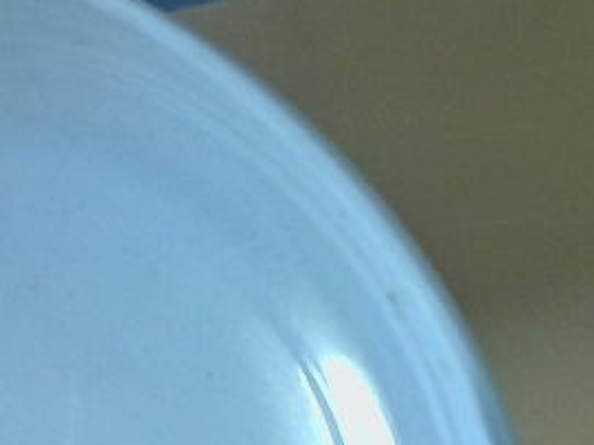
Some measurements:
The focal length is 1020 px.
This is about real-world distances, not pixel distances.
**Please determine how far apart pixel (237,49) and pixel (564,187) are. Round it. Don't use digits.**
three inches

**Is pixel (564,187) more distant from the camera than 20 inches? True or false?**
false

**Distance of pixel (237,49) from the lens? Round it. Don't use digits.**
ten inches

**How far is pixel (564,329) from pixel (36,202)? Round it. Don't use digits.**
five inches

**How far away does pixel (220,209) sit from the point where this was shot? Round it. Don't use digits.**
six inches

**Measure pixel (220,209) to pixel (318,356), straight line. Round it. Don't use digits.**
one inch

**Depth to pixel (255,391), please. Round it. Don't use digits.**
seven inches

